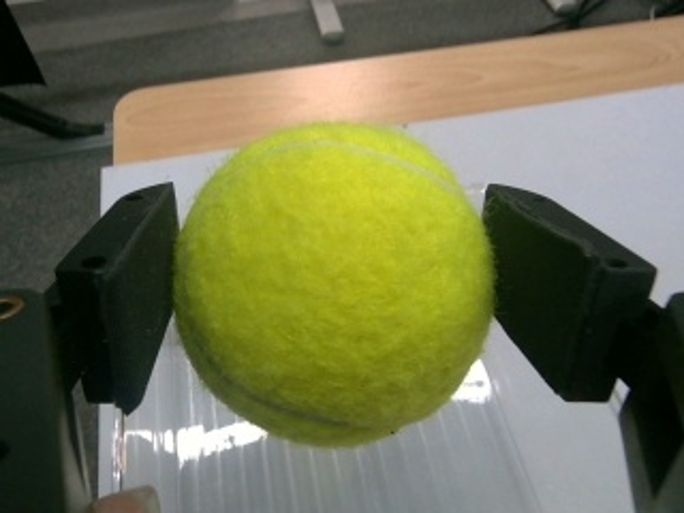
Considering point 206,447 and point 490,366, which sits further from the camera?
point 490,366

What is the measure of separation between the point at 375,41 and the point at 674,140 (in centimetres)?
129.7

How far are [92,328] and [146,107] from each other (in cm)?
32.1

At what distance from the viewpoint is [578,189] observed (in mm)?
303

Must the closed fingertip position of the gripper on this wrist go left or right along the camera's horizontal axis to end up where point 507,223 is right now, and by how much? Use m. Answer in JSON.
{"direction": "right", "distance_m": 0.040}

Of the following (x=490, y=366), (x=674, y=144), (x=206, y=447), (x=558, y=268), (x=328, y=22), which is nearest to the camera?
(x=558, y=268)

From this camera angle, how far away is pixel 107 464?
194mm

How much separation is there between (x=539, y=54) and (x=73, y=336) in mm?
439

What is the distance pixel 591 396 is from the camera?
0.291 ft

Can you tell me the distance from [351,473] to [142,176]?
0.213 m

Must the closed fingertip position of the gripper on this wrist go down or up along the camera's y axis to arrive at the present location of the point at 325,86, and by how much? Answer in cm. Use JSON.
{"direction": "up", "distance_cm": 13.1}

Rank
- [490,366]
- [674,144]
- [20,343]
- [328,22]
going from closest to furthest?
1. [20,343]
2. [490,366]
3. [674,144]
4. [328,22]

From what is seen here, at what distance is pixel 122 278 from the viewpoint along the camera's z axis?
0.246ft

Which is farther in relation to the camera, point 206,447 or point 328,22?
point 328,22

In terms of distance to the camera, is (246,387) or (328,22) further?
(328,22)

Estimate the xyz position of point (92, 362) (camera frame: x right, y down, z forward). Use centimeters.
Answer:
(-4.3, 1.8, 7.7)

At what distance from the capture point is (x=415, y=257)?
0.088m

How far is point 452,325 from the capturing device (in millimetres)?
92

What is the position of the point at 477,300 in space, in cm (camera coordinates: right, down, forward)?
(2.7, 0.9, 9.7)

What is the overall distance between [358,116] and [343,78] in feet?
0.149

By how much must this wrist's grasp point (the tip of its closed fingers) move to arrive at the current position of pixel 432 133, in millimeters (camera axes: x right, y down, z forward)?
(66, -79, 213)

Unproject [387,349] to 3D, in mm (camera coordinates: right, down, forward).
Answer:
(8, 17, 86)

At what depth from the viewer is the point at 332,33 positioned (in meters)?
1.419

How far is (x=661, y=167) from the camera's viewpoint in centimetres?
31.8

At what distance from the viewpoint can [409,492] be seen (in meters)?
0.202

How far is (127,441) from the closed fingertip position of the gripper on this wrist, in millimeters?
157

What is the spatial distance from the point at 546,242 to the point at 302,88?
12.36 inches
